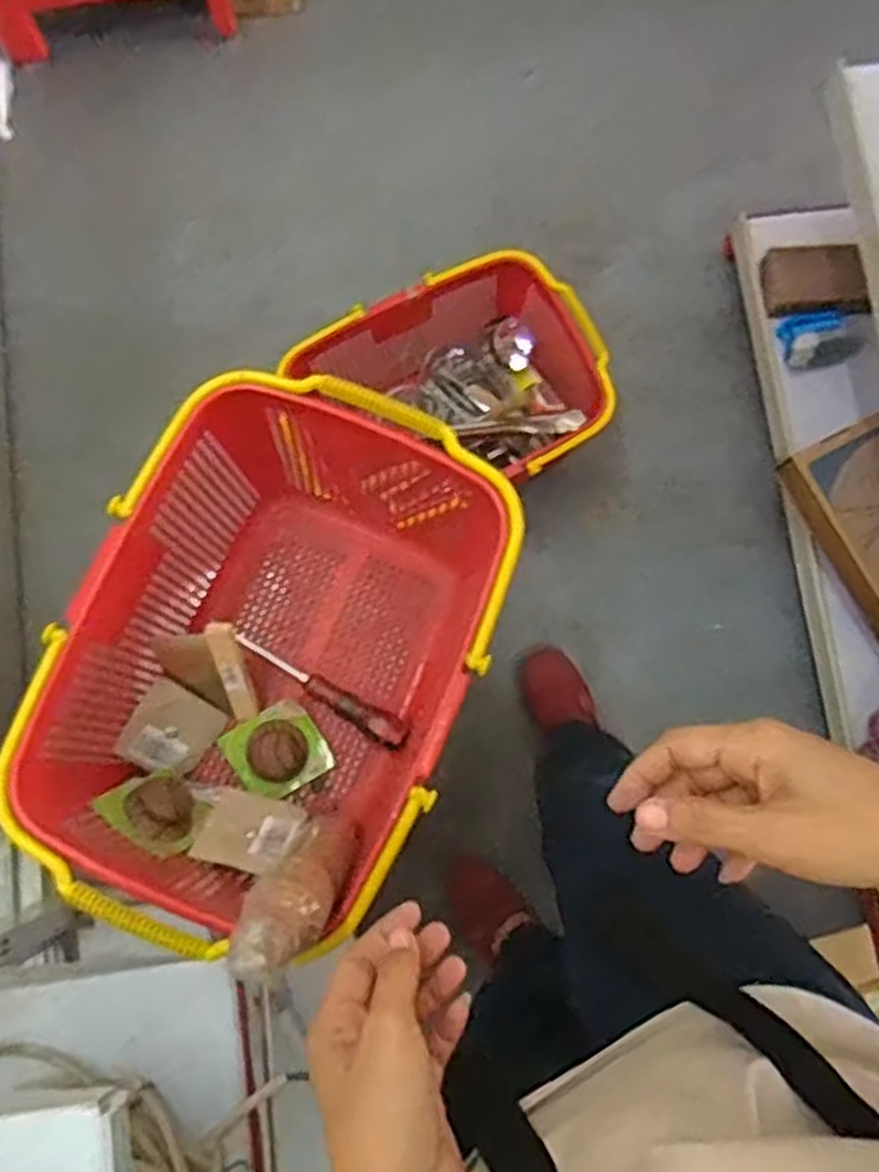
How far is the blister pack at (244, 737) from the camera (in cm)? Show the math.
Opposite edges: (237, 778), (318, 727)
Actual size ≈ 9.0 cm
Size in pixels = √((318 − 237)² + (778 − 727)²) = 96 px
Focal length ≈ 880 px
Distance from the camera = focal length × actual size / size in pixels = 880 × 9.0 / 96 = 82.5 cm
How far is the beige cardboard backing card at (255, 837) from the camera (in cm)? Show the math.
Opposite edges: (198, 793), (307, 822)
Actual size ≈ 9.8 cm
Size in pixels = √((307 − 198)² + (822 − 793)²) = 113 px
Distance from the camera = focal length × actual size / size in pixels = 880 × 9.8 / 113 = 76.3 cm
